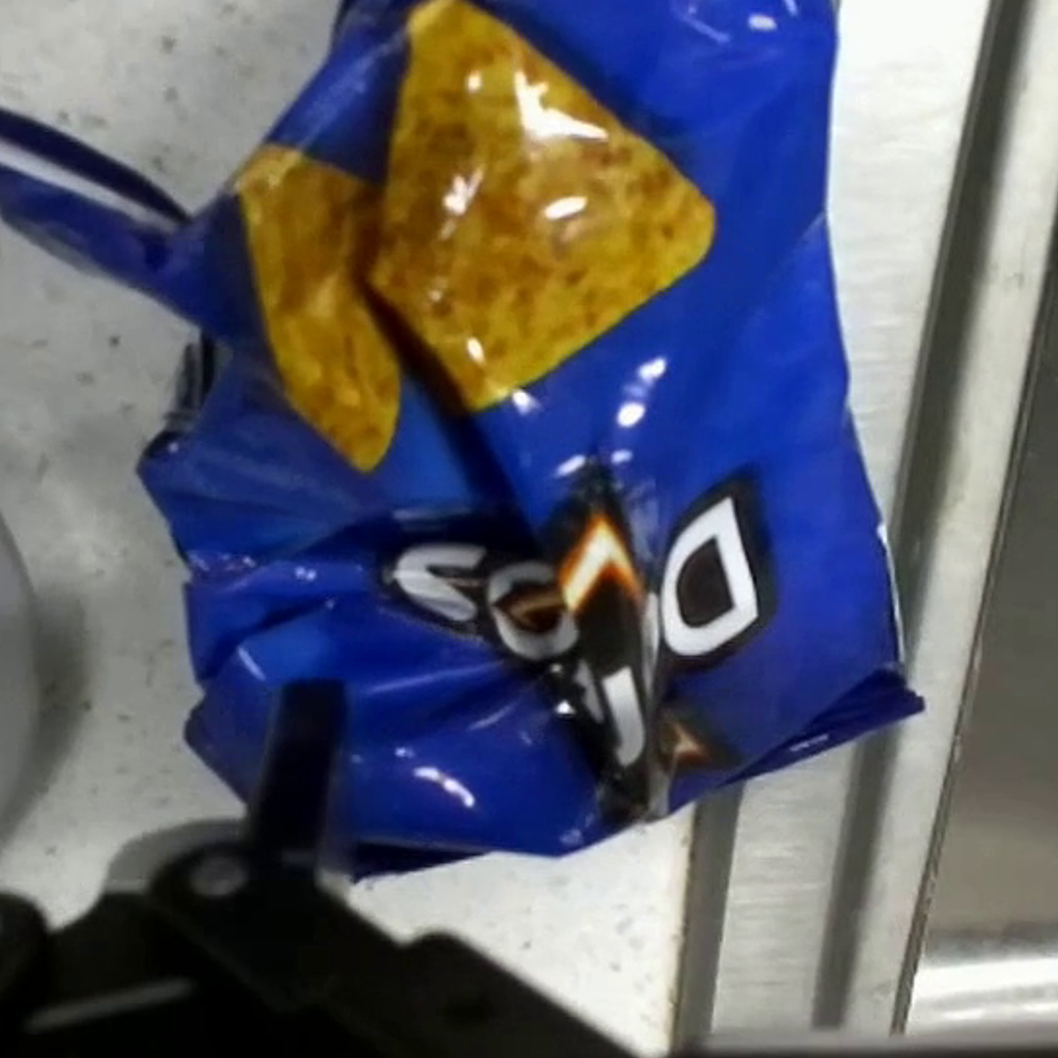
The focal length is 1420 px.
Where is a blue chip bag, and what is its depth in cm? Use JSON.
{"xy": [539, 440], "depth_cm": 15.4}
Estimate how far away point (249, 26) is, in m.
0.19
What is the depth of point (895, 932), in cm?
28.2
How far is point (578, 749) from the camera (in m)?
0.19
